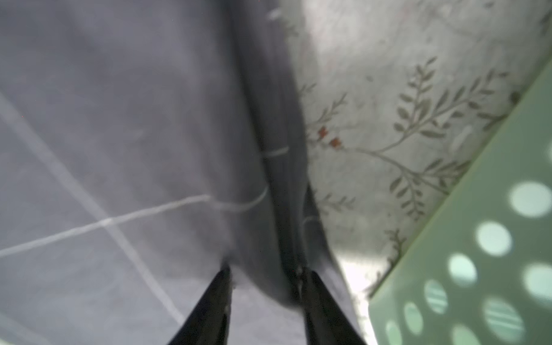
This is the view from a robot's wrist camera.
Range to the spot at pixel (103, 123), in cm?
6.8 cm or so.
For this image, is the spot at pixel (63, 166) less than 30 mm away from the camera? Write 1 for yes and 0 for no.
0
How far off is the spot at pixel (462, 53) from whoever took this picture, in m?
Looks like 0.067 m.
